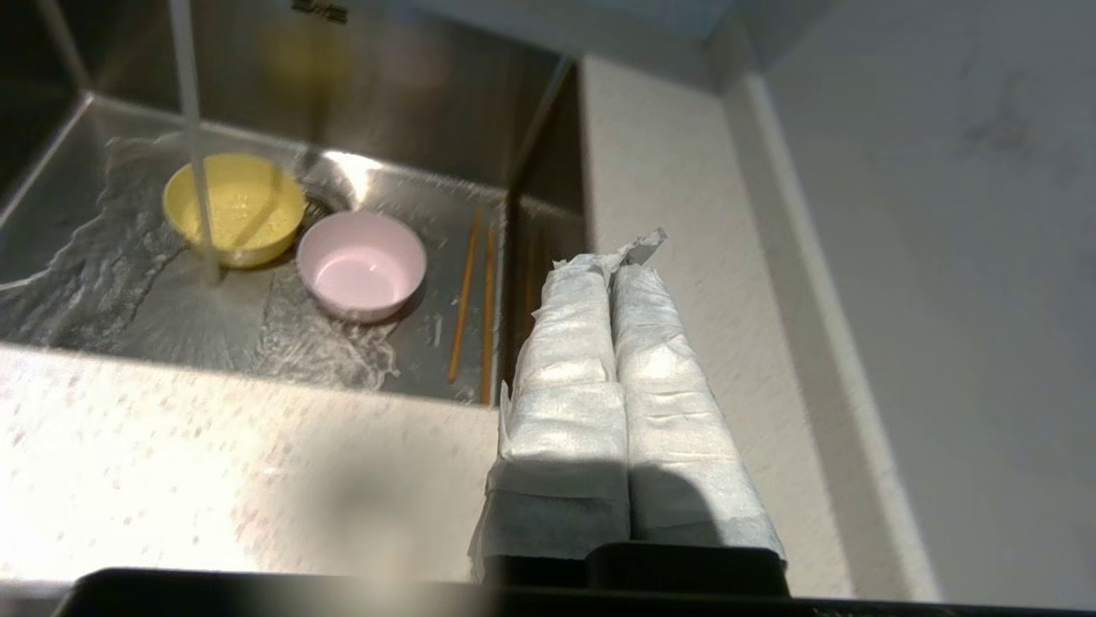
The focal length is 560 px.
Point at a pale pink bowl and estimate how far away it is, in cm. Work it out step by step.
Location: (360, 251)
Opposite edges: (319, 221), (402, 303)
Span in pixels = √((402 − 319)² + (303 − 221)²) = 117 px
Real span ≈ 11.9 cm
Distance = focal length × real span ÷ span in pixels = 560 × 11.9 ÷ 117 = 57.0 cm
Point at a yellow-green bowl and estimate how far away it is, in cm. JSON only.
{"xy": [257, 195], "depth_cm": 57.4}
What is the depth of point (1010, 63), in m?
0.320
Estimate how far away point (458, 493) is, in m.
0.291
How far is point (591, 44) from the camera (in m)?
0.580
